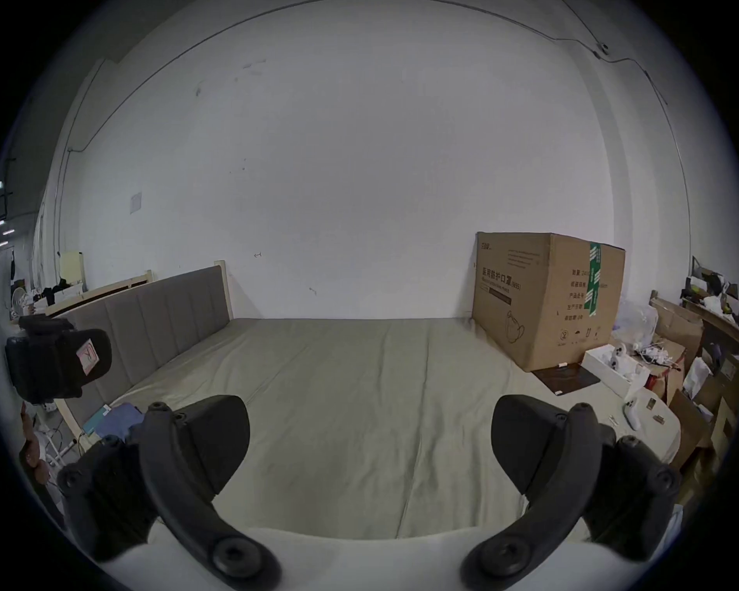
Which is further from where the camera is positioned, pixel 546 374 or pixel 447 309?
pixel 447 309

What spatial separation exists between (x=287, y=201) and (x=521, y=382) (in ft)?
4.436

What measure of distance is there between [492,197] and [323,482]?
139.5 centimetres

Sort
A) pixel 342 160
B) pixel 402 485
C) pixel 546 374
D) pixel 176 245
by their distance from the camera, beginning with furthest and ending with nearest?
pixel 176 245 > pixel 342 160 > pixel 546 374 > pixel 402 485

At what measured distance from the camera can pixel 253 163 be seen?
103.3 centimetres

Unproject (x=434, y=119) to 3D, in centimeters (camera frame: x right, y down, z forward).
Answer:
(36.1, -98.0, 93.7)

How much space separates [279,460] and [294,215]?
3.645ft

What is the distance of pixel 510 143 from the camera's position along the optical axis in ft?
3.033

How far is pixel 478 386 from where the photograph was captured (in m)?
0.604

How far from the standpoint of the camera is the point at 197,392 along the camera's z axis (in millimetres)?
537

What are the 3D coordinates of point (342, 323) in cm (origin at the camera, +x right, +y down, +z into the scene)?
(-14.3, 14.8, 115.5)

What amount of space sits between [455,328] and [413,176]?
0.813 m

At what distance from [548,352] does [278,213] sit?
56.23 inches

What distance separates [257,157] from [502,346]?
162.3cm

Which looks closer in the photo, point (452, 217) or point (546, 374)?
point (546, 374)

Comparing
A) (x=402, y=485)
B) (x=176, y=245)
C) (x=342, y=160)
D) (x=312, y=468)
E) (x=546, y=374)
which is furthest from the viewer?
(x=176, y=245)

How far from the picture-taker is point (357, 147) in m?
1.007

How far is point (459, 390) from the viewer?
59.9cm

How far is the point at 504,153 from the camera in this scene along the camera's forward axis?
0.949 metres

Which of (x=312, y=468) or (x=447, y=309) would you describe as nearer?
(x=312, y=468)

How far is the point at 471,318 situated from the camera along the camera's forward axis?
1191mm

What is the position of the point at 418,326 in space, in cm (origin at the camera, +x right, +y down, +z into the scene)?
(24.7, 15.7, 109.3)

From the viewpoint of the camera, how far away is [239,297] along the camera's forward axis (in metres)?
1.243
